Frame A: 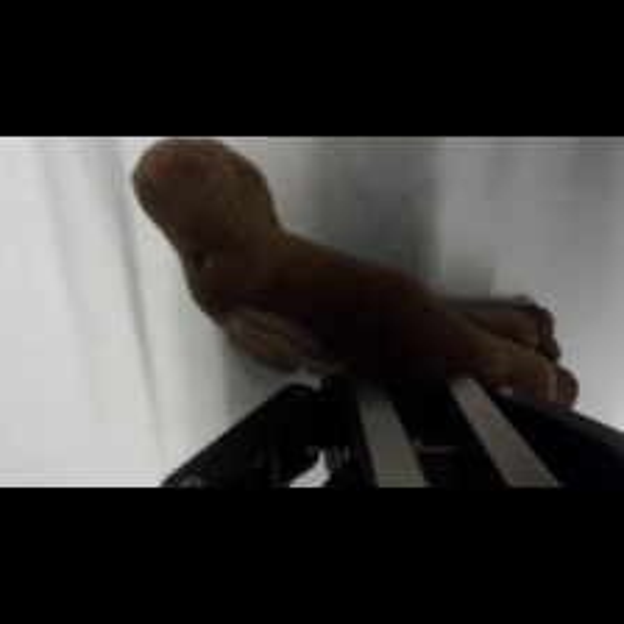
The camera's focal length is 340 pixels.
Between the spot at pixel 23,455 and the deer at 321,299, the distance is 222 mm.
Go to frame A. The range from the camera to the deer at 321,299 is 110 mm.
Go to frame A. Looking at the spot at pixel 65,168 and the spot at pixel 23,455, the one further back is the spot at pixel 23,455.
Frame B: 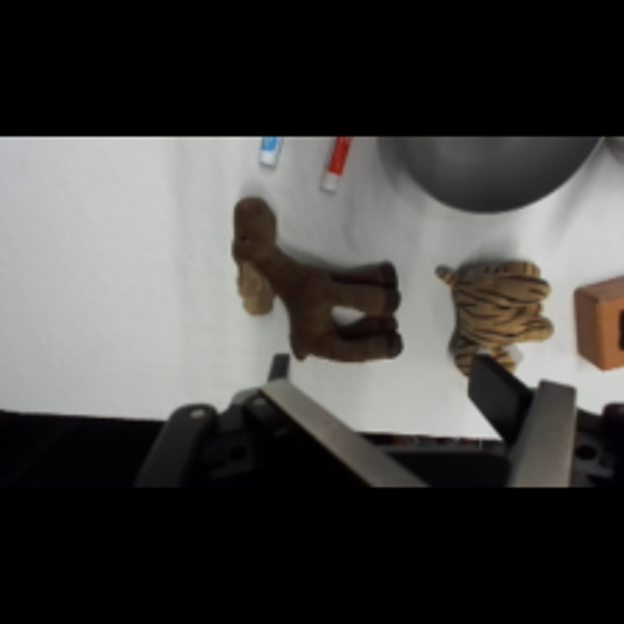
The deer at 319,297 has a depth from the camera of 338 mm.
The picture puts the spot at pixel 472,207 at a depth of 303 mm.
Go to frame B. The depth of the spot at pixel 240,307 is 408 mm.
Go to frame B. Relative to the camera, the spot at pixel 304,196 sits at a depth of 357 mm.
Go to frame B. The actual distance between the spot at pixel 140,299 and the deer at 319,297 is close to 226 mm.
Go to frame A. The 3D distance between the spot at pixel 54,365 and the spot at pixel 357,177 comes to 192 mm.
